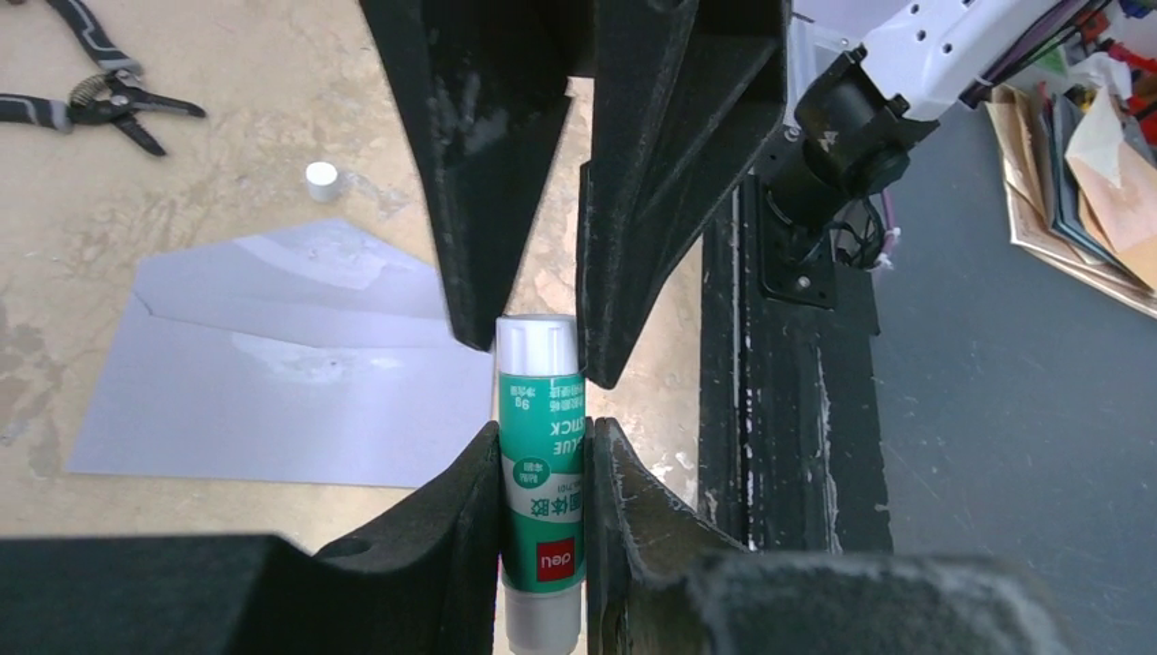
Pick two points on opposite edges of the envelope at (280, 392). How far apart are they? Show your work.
Physical size ≈ 15.4 cm
Edge pixels: (277, 481), (288, 230)
Size in the image = √((288 − 277)² + (481 − 230)²) = 251 px
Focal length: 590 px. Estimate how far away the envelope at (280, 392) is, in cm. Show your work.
Distance from the camera = focal length × physical size ÷ size in the image = 590 × 15.4 ÷ 251 = 36.2 cm
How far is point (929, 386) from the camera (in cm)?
48.5
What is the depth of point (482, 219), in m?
0.136
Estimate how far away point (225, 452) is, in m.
0.327
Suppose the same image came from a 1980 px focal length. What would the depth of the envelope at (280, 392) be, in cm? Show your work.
Distance from the camera = focal length × physical size ÷ size in the image = 1980 × 15.4 ÷ 251 = 121.5 cm
